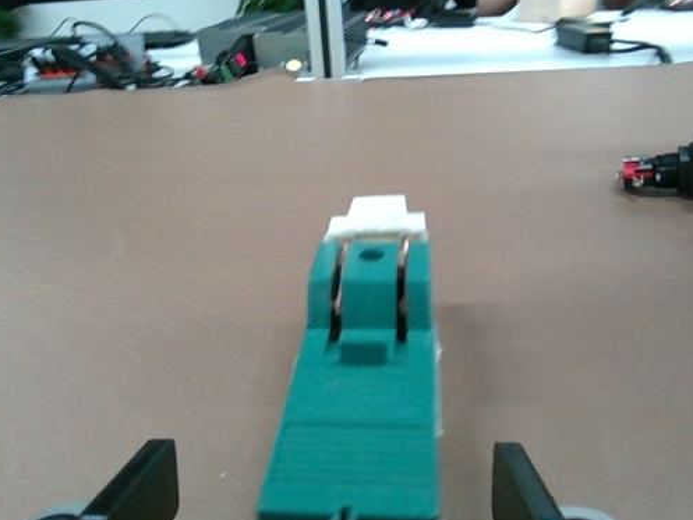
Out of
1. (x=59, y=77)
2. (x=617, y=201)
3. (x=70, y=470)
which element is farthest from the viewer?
(x=59, y=77)

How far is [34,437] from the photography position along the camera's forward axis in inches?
7.61

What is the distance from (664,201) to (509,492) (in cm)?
26.9

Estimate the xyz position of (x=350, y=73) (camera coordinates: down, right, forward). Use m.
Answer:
(-0.240, 0.006, 0.699)

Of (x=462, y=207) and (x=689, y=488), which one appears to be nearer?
(x=689, y=488)

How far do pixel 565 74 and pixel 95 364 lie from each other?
62.2 centimetres

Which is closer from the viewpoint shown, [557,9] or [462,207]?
[462,207]

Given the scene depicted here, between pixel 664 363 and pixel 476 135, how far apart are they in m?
0.296

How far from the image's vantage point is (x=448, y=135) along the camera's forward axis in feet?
1.520

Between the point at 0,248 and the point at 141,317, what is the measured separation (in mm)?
139

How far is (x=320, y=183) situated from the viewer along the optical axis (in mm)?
387

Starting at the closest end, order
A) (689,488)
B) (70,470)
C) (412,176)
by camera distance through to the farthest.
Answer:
(689,488)
(70,470)
(412,176)

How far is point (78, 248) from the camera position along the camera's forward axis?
0.321 m

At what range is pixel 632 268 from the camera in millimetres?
261

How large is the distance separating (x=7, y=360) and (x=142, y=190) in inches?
7.48

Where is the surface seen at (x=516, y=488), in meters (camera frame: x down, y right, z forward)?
(0.053, 0.040, 0.123)

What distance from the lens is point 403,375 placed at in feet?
0.529

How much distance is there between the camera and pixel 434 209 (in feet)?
1.100

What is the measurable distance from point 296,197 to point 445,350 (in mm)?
184

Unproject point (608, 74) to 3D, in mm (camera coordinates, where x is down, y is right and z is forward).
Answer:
(-222, 314, 634)

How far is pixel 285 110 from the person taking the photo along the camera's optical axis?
0.571 meters

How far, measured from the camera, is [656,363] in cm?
20.2
